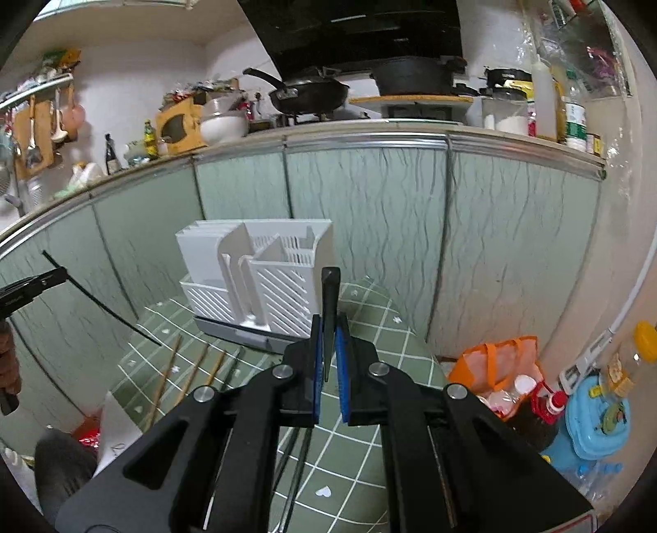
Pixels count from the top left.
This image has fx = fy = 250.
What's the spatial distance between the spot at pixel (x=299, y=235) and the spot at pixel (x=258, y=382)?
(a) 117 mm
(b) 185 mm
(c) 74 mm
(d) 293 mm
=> d
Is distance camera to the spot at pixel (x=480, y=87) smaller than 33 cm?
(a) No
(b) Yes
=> a
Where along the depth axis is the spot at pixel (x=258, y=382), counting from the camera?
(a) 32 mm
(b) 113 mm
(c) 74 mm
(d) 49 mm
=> c
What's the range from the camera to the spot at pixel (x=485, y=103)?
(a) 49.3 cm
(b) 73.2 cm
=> a
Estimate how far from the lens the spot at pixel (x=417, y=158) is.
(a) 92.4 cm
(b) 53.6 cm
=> b
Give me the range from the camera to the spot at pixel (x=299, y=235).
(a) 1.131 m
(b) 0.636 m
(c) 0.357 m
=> c
